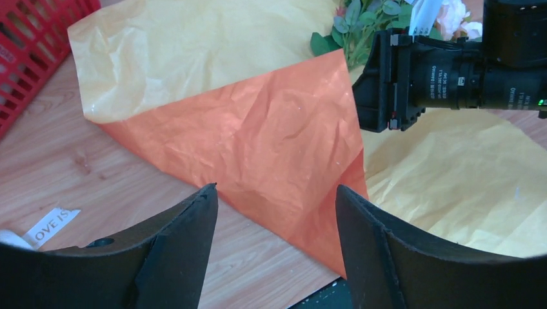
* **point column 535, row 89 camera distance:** 0.207 metres.
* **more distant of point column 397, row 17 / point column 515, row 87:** Point column 397, row 17.
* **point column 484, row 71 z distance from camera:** 0.224 metres.
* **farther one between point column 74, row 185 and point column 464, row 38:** Point column 74, row 185.
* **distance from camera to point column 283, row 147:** 0.337 metres.
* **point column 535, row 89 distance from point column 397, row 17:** 0.265 metres.
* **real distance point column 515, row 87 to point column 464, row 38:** 0.063 metres.
